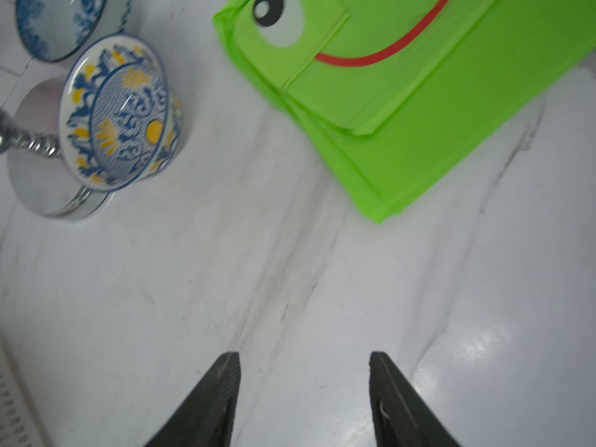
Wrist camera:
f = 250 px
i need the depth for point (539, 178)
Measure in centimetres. 17.1 cm
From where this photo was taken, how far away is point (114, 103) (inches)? 9.8 in
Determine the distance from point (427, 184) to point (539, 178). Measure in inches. 3.1 in
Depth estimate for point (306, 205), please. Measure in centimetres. 22.0 cm
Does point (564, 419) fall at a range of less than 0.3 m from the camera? Yes
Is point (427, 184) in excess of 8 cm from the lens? Yes
